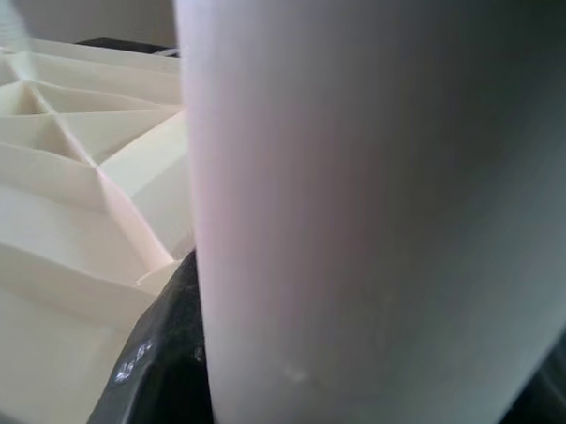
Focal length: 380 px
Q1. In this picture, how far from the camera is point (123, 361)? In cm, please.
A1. 6.1

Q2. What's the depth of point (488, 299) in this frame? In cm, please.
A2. 5.2

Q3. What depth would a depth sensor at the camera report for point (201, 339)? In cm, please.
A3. 6.3

